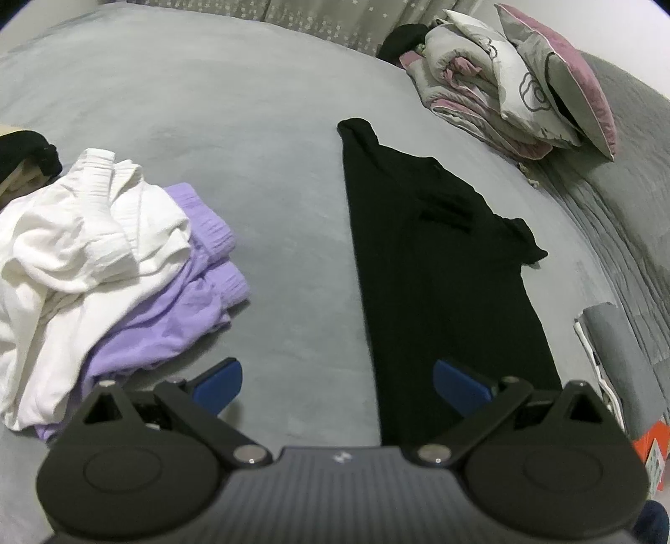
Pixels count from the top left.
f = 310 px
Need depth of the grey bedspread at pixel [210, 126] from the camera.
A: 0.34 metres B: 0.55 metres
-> A
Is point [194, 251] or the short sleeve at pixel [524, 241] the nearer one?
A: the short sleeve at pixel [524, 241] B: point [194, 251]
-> B
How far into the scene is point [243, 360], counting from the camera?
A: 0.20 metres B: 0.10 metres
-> A
